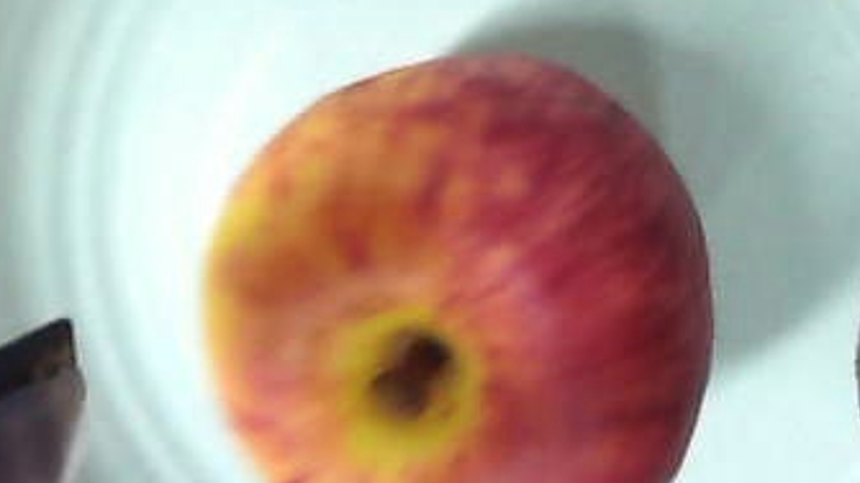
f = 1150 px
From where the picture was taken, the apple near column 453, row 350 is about 5.4 inches away.
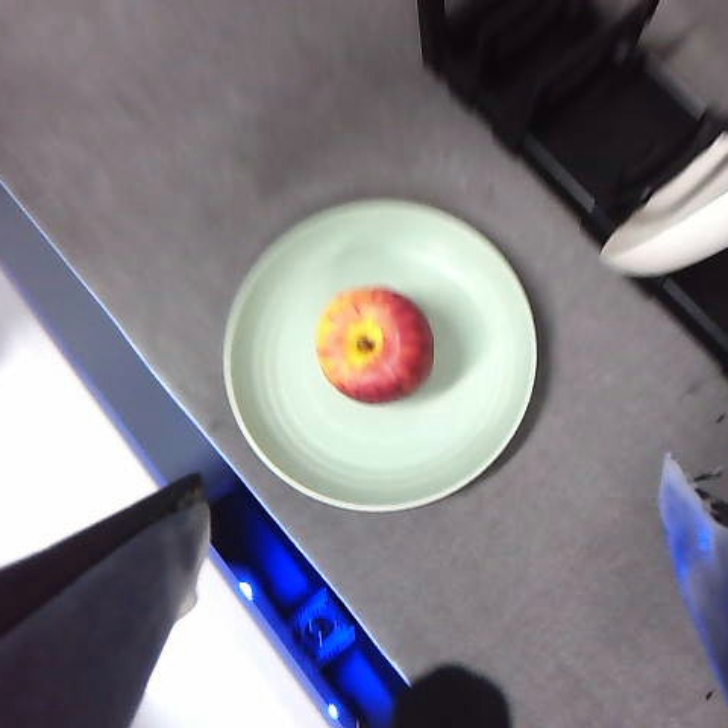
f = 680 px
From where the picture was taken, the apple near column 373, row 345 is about 15.3 inches away.
